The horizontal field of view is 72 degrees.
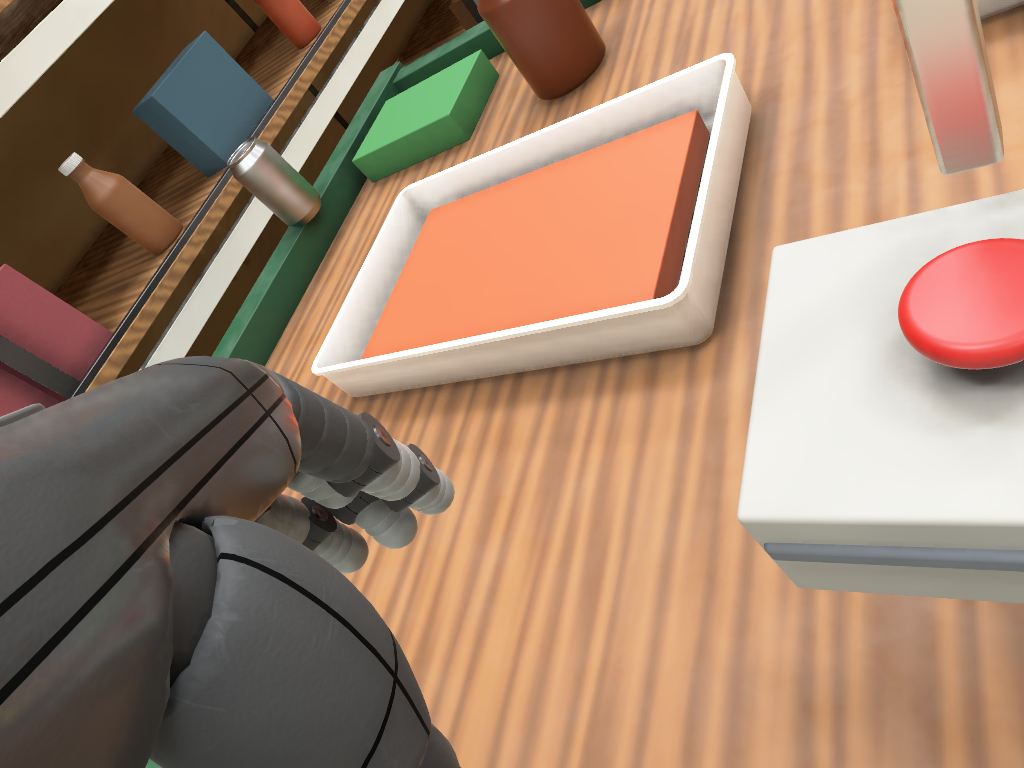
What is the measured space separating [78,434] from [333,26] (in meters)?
1.82

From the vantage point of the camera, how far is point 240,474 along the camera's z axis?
8.9 centimetres

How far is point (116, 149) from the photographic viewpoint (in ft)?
6.59

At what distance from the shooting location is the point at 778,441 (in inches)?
7.66

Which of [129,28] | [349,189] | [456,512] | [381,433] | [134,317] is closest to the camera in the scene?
[381,433]

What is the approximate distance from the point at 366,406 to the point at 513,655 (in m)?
0.34

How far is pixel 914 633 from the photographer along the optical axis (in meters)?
0.32

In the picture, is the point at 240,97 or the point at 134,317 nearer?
the point at 134,317

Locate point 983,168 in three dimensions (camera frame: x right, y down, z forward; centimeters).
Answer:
(29.3, -13.4, 44.2)

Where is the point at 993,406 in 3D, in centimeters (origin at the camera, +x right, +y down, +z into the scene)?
(11.3, 0.5, 16.6)

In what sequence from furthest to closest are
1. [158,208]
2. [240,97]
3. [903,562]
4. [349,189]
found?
[240,97]
[158,208]
[349,189]
[903,562]

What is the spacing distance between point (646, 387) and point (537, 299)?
13.3 cm

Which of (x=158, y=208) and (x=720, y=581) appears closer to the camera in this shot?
(x=720, y=581)

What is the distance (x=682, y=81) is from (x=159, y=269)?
1020 millimetres

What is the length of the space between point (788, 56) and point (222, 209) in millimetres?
1099

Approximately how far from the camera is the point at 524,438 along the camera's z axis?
1.807 ft

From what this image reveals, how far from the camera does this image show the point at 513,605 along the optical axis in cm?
46.6

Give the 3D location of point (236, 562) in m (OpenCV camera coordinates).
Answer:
(-0.028, 0.018, 0.072)

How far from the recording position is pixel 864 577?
197 mm

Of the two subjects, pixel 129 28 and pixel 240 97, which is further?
pixel 129 28

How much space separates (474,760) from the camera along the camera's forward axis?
0.42 m

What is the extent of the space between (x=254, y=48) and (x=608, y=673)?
91.11 inches

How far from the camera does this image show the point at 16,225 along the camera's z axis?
1.80 m
